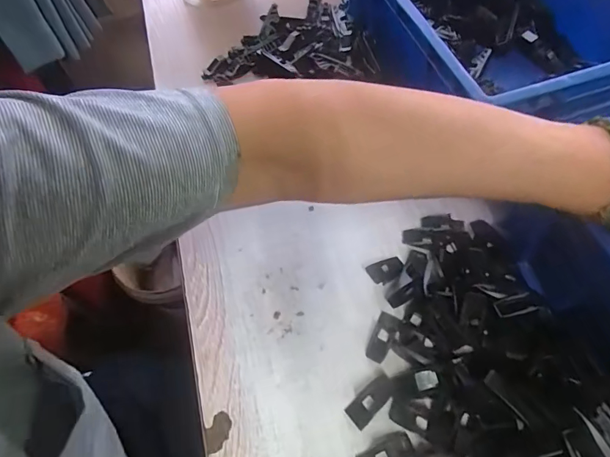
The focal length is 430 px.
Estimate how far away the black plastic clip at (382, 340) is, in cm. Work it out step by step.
Endpoints: (394, 316), (371, 360)
Actual span: about 4.2 cm
Span in pixels = sqrt((394 - 371)^2 + (360 - 316)^2) = 50 px
Depth = focal length * actual span / span in pixels = 430 * 4.2 / 50 = 36.1 cm
